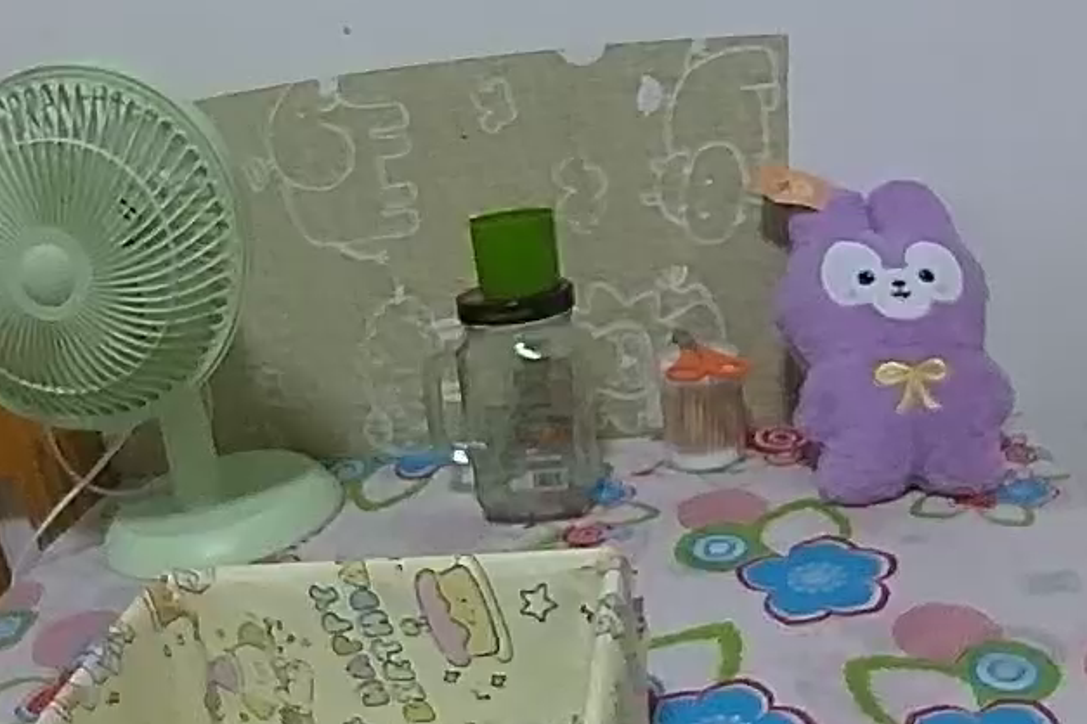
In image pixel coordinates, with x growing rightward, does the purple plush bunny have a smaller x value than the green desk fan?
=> no
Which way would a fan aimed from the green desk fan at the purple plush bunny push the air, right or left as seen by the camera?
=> right
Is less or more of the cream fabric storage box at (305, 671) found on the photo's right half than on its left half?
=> less
